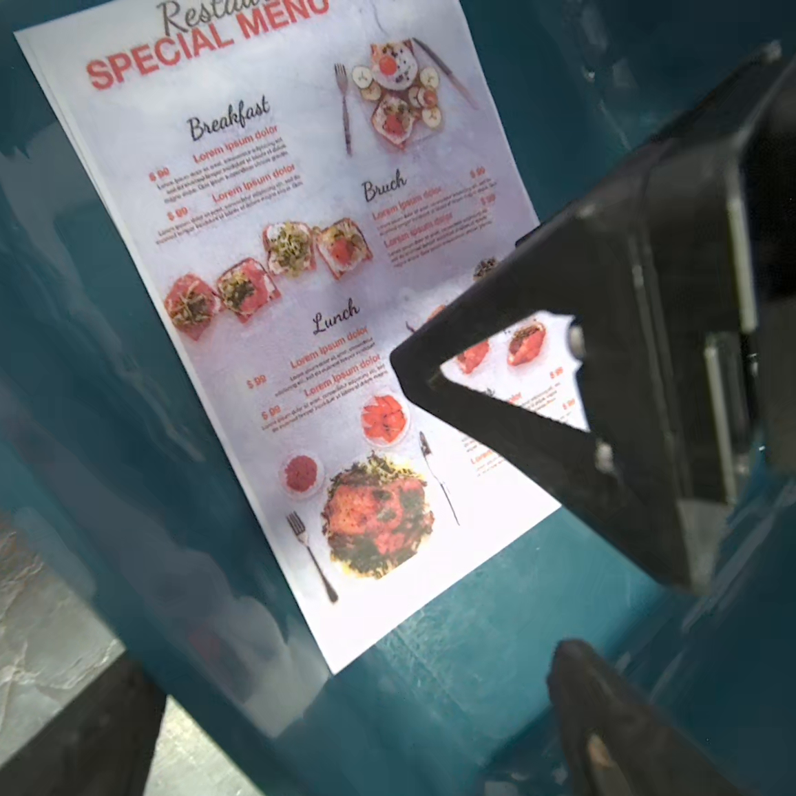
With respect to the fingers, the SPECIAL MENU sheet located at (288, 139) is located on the left.
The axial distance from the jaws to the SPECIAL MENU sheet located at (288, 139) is 11.3 cm.
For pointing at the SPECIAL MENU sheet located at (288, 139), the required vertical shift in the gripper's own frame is up.
